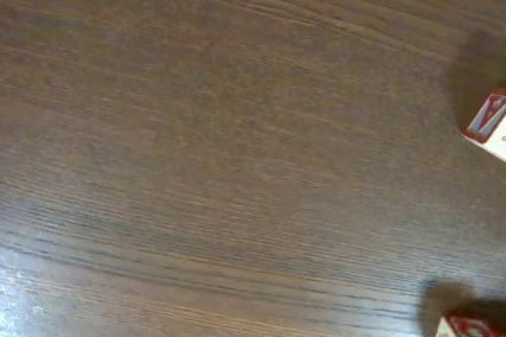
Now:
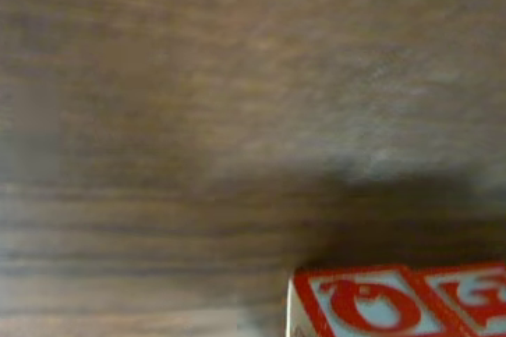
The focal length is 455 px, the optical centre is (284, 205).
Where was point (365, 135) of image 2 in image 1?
[501, 284]
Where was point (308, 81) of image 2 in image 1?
[484, 266]
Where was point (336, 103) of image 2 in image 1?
[492, 273]
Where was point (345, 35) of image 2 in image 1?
[498, 254]
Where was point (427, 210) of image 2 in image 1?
out of view
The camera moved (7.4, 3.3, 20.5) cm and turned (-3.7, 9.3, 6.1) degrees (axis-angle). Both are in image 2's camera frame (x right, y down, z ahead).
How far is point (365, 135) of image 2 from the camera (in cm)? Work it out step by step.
In image 1: (501, 284)
Lens distortion: small
Corrected for the turn = (501, 284) rotated by (3.7, -9.3, -6.1) degrees = (420, 232)
Shift in y = 232 − 135 = 97 px
Pixels from centre = 232 − 205 = 27 px
Depth = (focal length × move down − pixels from centre × move ahead) / shift = (455 × 3.3 − 27 × 20.5) / 97 = (1501.5 − 553.5) / 97 = 948 / 97 = 9.8 cm
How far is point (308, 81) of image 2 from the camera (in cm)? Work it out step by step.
In image 1: (484, 266)
Lens distortion: small
Corrected for the turn = (484, 266) rotated by (3.7, -9.3, -6.1) degrees = (404, 217)
Shift in y = 217 − 81 = 136 px
Pixels from centre = 217 − 205 = 12 px
Depth = (focal length × move down − pixels from centre × move ahead) / shift = (455 × 3.3 − 12 × 20.5) / 136 = (1501.5 − 246) / 136 = 1255.5 / 136 = 9.2 cm
